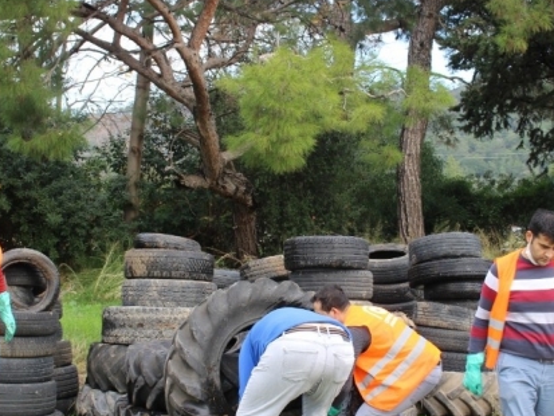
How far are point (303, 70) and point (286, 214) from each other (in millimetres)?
6148

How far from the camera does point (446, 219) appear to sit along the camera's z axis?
77.6ft

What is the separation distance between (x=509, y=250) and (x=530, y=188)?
5.98m

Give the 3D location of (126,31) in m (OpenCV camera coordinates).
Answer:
(-2.54, -2.98, 17.12)

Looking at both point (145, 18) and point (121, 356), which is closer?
point (121, 356)

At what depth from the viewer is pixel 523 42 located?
726 inches

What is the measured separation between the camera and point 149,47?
17.3 meters

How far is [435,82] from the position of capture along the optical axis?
17.8 m

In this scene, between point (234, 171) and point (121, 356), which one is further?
point (234, 171)

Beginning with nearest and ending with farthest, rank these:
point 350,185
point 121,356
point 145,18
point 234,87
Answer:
1. point 121,356
2. point 234,87
3. point 145,18
4. point 350,185

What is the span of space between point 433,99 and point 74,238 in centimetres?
787

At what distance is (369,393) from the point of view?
664cm

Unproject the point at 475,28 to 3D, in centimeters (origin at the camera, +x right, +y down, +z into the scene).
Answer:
(454, -410, 2298)

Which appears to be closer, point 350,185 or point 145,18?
point 145,18

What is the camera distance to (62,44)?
16632 mm

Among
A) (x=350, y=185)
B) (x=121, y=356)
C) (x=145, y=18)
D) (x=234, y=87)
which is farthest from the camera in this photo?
(x=350, y=185)

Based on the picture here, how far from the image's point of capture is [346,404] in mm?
6799

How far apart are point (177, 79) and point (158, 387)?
534 inches

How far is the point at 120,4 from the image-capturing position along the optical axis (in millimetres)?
17631

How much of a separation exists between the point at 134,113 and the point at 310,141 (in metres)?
7.20

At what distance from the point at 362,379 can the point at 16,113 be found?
35.2 feet

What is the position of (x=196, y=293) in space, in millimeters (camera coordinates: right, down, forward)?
(-752, 796, 9450)

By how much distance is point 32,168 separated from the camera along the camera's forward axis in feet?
65.9
